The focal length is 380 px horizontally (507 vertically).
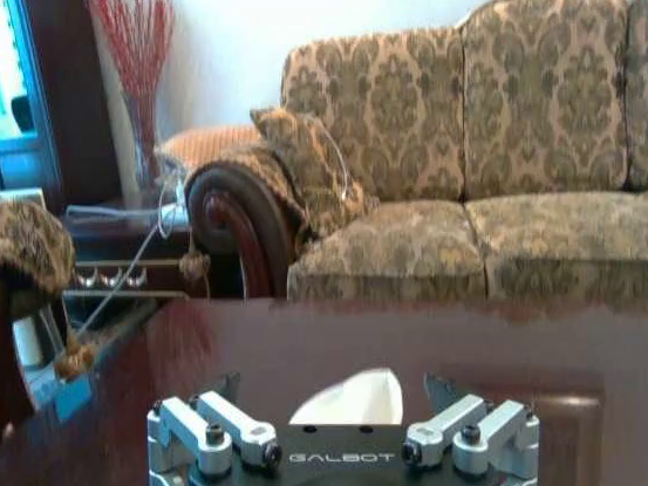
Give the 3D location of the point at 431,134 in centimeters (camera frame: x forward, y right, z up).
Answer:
(145.4, 40.5, 30.9)

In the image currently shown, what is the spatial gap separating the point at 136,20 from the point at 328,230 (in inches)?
58.83

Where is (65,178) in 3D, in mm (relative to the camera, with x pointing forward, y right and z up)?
(1872, -1315, 246)

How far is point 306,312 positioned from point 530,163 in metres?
1.120

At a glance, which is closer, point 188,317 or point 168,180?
point 188,317

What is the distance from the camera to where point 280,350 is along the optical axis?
0.502m

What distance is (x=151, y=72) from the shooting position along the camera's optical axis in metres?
1.912

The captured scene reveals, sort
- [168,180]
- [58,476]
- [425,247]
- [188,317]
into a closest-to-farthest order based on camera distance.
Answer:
[58,476]
[188,317]
[425,247]
[168,180]

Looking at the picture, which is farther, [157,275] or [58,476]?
[157,275]

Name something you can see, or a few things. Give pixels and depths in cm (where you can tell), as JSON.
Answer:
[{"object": "white paper cup", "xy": [353, 398]}, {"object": "table", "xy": [400, 343], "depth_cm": 48.6}]

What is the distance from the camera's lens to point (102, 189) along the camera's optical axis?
2105mm

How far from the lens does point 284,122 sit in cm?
119.7

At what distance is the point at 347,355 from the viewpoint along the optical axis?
473 millimetres

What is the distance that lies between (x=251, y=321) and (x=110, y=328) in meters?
0.981

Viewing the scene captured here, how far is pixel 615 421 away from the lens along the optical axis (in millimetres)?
335

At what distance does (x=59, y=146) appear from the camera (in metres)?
1.844

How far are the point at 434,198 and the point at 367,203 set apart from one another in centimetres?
27.0

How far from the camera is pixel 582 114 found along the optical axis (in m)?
1.343
